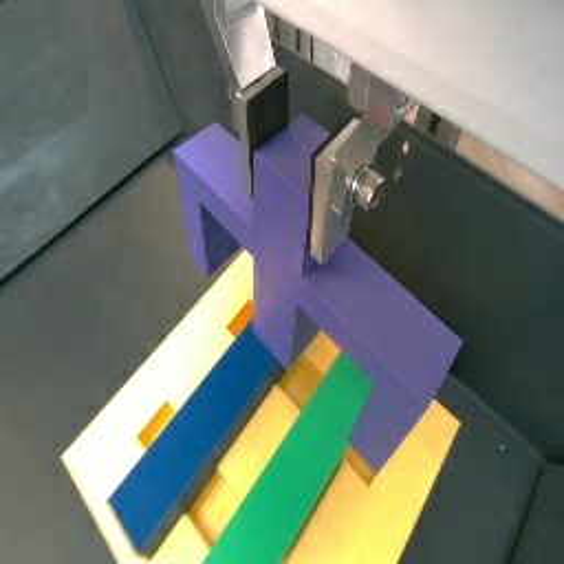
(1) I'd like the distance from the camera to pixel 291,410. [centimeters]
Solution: 28.5 centimeters
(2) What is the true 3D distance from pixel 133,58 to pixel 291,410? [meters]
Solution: 0.430 meters
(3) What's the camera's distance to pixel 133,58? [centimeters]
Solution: 48.1 centimeters
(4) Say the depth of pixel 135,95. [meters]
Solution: 0.484 meters
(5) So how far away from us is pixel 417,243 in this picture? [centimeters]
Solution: 32.6 centimeters
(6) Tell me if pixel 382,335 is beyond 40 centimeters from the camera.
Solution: no
